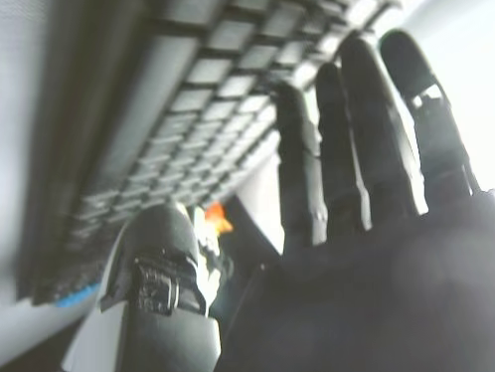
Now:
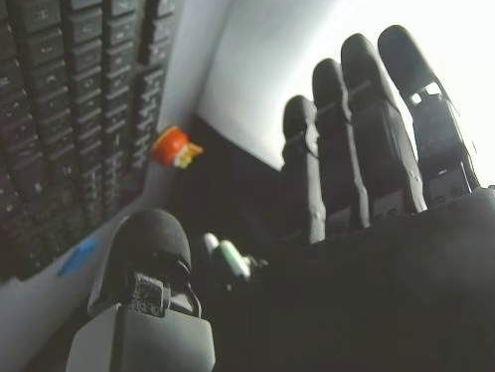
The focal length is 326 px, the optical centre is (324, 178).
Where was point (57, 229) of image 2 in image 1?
[93, 269]
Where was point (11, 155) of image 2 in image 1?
[114, 210]
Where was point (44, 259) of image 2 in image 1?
[64, 291]
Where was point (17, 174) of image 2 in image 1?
[106, 223]
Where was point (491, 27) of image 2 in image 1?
out of view
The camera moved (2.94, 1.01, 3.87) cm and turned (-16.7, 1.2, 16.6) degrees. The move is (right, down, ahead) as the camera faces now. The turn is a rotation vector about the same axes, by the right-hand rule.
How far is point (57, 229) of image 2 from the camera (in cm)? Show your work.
In image 1: (93, 269)
Lens distortion: small
Without the rotation = (93, 269) rotated by (16.7, -1.2, -16.6) degrees = (119, 233)
Shift in x = 119 - 57 = 62 px
Pixels from centre = 119 - 324 = -205 px
Depth = (focal length * move right - pixels from centre * move ahead) / shift = (326 * 2.94 - (-205) * 3.87) / 62 = (958.44 - (-793.35)) / 62 = 1751.79 / 62 = 28.3 cm
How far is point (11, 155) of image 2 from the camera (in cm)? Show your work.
In image 1: (114, 210)
Lens distortion: too large to triangulate
Depth by eye: about 16.8 cm
